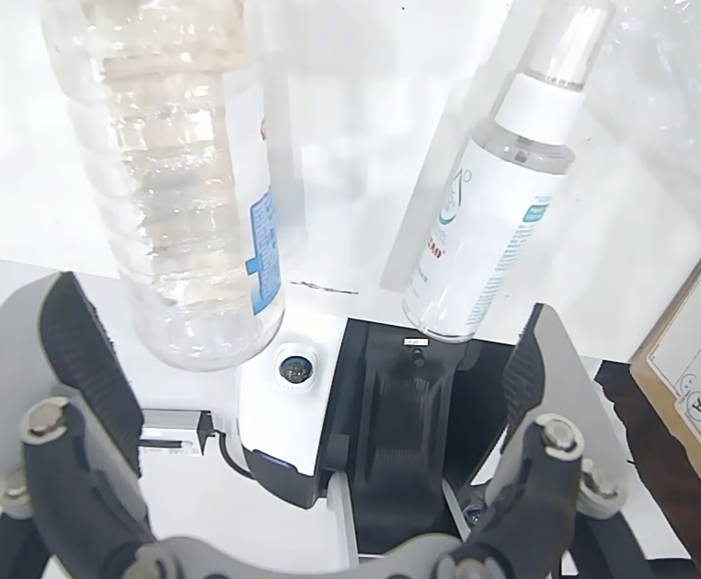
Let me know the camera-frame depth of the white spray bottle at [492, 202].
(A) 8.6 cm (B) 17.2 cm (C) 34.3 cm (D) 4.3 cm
B

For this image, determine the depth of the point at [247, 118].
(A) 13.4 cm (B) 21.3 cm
A

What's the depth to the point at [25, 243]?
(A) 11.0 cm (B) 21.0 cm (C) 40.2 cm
B

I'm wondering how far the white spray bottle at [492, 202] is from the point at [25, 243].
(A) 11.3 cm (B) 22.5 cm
B

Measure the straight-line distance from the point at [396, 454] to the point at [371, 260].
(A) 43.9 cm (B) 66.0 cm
B

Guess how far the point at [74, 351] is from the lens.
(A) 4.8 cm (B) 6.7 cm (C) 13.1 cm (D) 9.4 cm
D

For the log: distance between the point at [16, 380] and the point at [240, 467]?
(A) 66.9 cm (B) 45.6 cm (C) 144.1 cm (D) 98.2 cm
C

